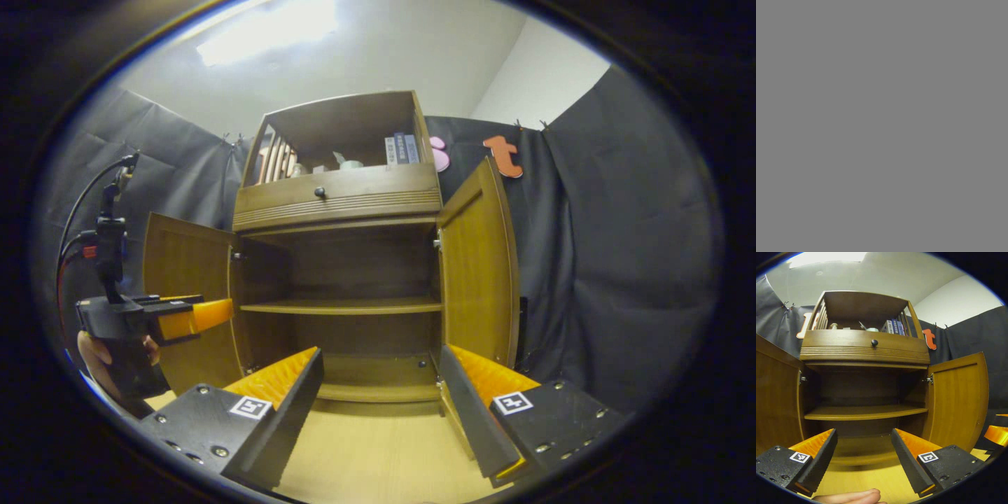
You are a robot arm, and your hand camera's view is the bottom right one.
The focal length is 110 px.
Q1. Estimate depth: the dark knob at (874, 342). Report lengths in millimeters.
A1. Roughly 373 mm.

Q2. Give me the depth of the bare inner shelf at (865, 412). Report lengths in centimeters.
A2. Roughly 45 cm.

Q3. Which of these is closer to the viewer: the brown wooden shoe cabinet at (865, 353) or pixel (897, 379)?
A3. The brown wooden shoe cabinet at (865, 353).

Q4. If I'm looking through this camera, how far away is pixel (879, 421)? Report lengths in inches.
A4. Roughly 27 in.

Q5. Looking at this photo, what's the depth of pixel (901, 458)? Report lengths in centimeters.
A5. Roughly 8 cm.

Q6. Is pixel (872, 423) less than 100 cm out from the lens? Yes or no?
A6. Yes.

